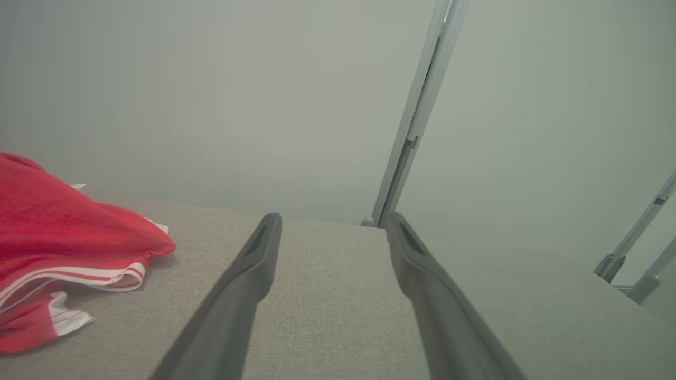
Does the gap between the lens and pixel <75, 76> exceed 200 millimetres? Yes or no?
yes
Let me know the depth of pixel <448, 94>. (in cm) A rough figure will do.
65 centimetres
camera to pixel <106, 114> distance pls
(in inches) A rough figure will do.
22 inches
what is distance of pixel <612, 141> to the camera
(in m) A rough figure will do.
0.75 metres
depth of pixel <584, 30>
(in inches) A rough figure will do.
24 inches
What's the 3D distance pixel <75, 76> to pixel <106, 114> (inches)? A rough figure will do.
4 inches
